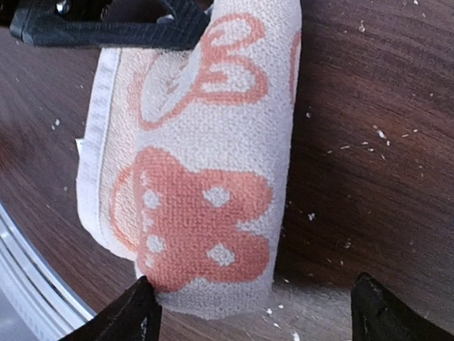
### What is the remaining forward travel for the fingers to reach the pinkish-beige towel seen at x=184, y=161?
Around 1.4 cm

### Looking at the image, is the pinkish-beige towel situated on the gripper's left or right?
Left

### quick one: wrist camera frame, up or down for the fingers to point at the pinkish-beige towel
Up

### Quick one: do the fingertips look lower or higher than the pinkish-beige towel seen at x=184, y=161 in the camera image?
Lower

